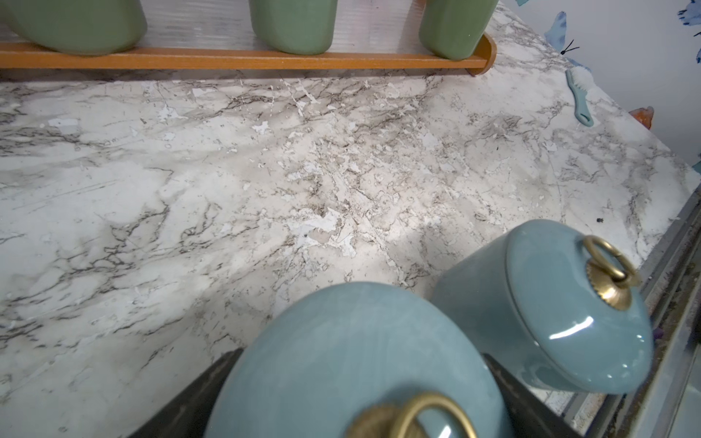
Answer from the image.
Query: To back off from the sage green canister seen at column 454, row 22, should the gripper slide right or left?
Result: left
Query: As seen in the frame, on which horizontal side of the fingertips is the pale blue canister seen at column 541, row 298?
Result: right
Query: moving the gripper 400 millimeters forward: do the fingertips end up past the sage green canister seen at column 454, row 22? Yes or no?
Result: yes
Query: In comparison to the pale blue canister seen at column 541, row 298, how is the sage green canister seen at column 454, row 22 placed relative to the camera: closer or farther?
Result: farther
Query: Toward the pale blue canister seen at column 541, row 298 in the image: is the sage green canister seen at column 454, row 22 moved up or down?
Result: down
